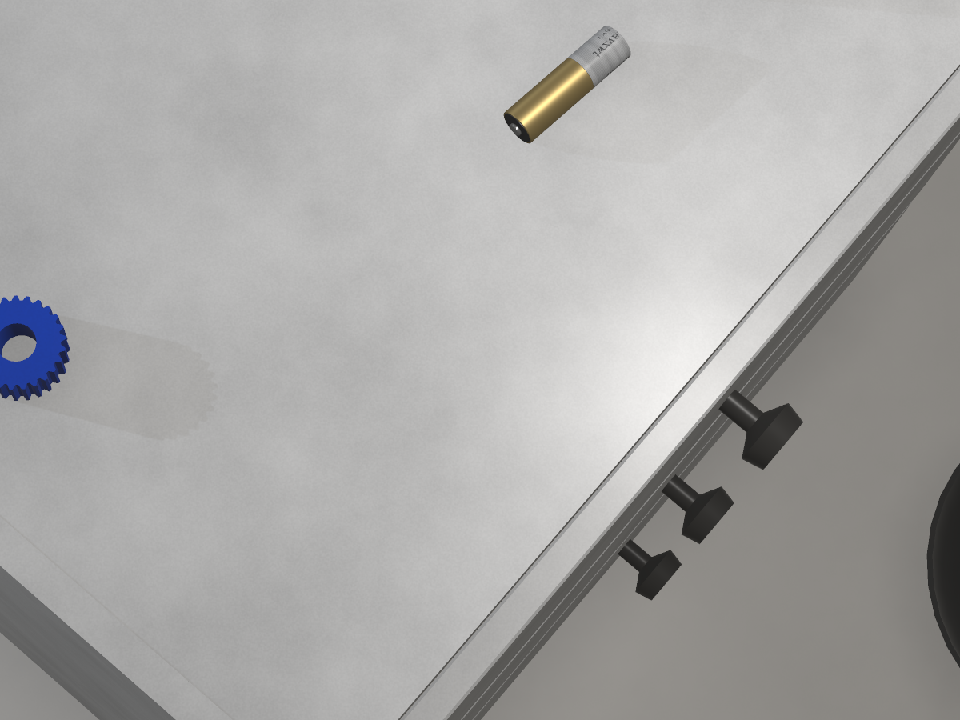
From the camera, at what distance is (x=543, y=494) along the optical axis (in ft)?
2.772

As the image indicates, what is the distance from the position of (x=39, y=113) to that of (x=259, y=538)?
17.1cm

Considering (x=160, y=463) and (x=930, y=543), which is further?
(x=930, y=543)

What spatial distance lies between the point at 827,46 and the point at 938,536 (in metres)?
0.471

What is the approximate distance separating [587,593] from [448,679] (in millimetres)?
459

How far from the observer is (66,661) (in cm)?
103.2

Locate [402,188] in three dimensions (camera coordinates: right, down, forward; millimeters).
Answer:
(-28, -61, 870)

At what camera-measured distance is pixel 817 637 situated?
1322mm

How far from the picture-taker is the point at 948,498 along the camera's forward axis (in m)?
1.301

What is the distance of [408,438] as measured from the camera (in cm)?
84.7

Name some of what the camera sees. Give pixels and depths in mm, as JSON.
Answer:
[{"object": "gear", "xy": [44, 354], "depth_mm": 829}]

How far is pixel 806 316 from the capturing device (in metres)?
1.064

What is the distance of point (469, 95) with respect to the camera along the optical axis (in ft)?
2.888

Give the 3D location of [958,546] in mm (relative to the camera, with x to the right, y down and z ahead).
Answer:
(257, 100, 1321)

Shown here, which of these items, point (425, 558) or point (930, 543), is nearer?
point (425, 558)

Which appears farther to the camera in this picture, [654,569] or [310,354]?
[654,569]

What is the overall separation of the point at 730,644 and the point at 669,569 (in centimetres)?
10.9

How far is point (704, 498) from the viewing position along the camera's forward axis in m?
1.084
